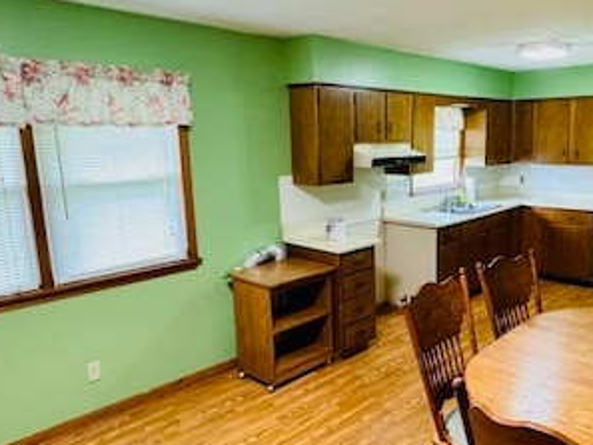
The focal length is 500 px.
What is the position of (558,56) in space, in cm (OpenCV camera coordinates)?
(229, -144, 402)

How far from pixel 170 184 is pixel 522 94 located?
13.7 ft

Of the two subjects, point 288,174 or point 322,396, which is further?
point 288,174

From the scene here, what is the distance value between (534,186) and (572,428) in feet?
16.7

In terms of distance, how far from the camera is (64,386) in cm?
306

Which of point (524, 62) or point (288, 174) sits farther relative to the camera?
point (524, 62)

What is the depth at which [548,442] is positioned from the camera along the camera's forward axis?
39.0 inches

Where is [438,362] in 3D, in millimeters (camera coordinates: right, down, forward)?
(630, 605, 2066)

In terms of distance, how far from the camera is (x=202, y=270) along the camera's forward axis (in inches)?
140

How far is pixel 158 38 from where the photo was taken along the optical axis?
322 cm

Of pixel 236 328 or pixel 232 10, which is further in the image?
pixel 236 328

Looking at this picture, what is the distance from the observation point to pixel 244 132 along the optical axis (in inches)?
144

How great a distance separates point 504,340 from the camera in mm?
2030

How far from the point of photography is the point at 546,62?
490 centimetres

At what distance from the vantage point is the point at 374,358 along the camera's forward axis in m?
3.67

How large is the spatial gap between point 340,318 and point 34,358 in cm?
182

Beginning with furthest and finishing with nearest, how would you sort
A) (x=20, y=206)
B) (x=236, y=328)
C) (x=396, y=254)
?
(x=396, y=254) > (x=236, y=328) > (x=20, y=206)

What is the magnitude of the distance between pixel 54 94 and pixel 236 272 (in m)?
1.46

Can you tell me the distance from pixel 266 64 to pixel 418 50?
1430mm

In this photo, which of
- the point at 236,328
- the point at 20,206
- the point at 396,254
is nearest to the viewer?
the point at 20,206

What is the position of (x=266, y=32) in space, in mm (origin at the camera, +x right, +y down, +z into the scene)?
(-150, -1310, 3612)

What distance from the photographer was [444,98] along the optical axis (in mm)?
4708

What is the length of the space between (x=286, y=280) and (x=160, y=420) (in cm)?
109
